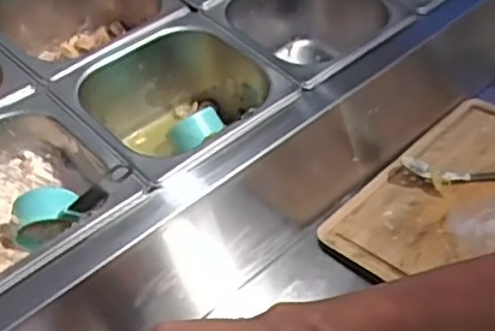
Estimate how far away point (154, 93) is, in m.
0.59
